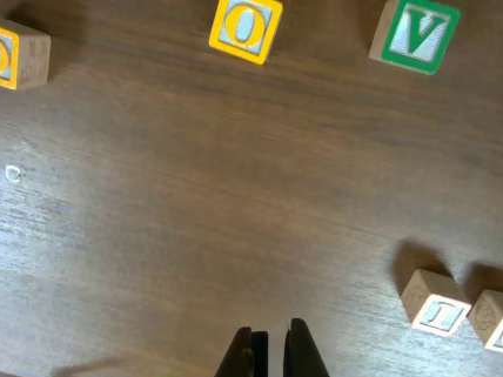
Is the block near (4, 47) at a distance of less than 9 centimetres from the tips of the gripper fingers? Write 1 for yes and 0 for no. 0
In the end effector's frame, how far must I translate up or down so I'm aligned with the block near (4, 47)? 6.3 centimetres up
